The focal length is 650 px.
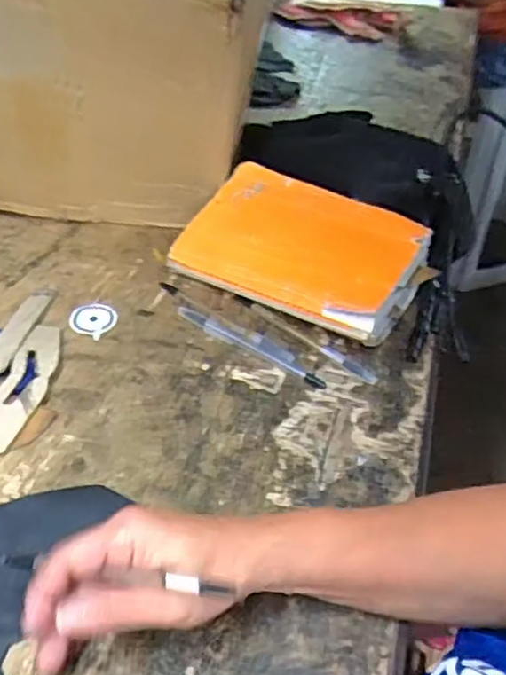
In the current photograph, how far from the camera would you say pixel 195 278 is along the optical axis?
23.64 inches

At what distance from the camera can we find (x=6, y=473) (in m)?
0.438

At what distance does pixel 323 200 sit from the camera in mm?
615

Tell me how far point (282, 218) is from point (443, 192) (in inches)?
5.72

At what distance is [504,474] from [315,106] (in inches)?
44.70

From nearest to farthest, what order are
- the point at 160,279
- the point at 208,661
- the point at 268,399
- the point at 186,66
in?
the point at 208,661, the point at 268,399, the point at 186,66, the point at 160,279

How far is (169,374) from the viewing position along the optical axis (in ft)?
1.702

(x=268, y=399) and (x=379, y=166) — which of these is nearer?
(x=268, y=399)

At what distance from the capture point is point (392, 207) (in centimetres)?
61.0

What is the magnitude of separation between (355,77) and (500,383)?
98.0 cm

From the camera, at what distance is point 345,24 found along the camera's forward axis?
3.725 ft

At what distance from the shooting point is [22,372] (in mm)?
491

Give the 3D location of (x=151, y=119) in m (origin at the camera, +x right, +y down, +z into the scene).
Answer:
(-0.093, -0.200, 0.593)

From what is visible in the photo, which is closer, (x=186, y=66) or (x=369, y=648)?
(x=369, y=648)

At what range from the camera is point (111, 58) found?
0.542m

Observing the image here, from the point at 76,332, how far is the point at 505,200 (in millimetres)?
1626

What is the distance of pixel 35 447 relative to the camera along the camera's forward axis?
45.4cm

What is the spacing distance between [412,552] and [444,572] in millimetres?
21

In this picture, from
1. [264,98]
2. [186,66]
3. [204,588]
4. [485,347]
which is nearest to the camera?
[204,588]

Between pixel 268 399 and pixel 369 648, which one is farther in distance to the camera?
pixel 268 399

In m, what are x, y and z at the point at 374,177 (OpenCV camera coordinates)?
(0.113, -0.150, 0.623)

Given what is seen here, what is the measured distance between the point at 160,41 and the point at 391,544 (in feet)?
1.384

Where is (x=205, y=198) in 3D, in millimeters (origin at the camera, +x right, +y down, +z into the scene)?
(-48, -140, 654)
